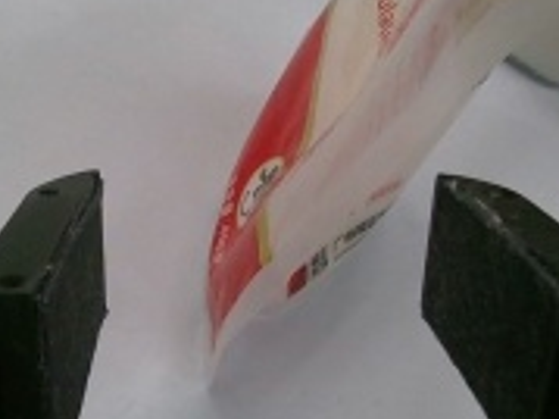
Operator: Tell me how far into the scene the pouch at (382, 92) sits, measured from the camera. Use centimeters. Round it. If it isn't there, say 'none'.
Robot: 12cm
